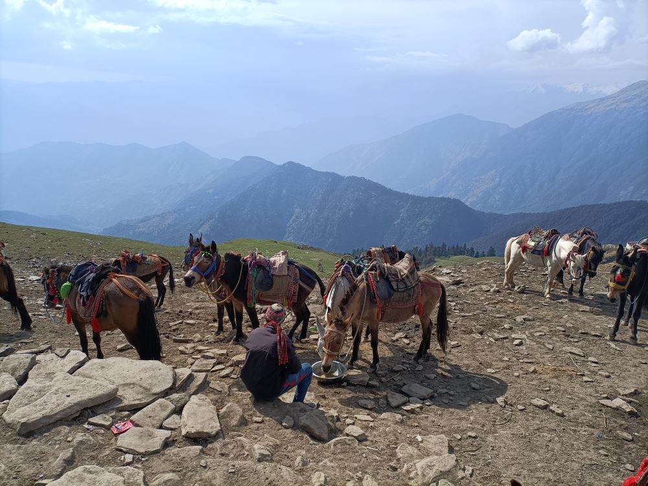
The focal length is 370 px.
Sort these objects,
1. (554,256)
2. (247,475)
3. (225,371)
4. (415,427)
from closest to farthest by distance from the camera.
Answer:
(247,475) < (415,427) < (225,371) < (554,256)

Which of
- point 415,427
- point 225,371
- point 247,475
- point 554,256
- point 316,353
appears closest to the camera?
point 247,475

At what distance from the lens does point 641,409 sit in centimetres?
673

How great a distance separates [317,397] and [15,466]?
14.1 feet

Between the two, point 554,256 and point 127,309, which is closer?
point 127,309

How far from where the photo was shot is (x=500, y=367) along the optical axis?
833 cm

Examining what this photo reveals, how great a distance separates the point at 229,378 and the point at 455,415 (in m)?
4.18

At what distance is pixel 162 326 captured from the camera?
10469 millimetres

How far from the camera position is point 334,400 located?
6793 millimetres

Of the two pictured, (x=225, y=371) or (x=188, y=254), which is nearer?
(x=225, y=371)

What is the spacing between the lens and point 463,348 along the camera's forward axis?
9250 millimetres

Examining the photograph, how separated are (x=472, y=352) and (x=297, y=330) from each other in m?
4.48

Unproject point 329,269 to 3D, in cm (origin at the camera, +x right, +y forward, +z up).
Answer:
(35, 2364, -167)

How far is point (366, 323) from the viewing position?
26.6 feet

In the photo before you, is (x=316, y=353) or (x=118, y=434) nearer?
(x=118, y=434)

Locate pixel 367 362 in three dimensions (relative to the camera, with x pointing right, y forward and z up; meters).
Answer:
(0.98, 8.45, -2.71)

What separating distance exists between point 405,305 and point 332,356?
2061 mm

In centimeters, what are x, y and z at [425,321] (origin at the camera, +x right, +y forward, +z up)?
(233, 855, -181)

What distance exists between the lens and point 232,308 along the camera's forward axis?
9.85 meters

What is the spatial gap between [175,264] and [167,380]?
15.4 m

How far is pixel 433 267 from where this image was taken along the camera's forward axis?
1858cm

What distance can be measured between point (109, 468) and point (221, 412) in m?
1.65

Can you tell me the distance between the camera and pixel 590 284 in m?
14.2
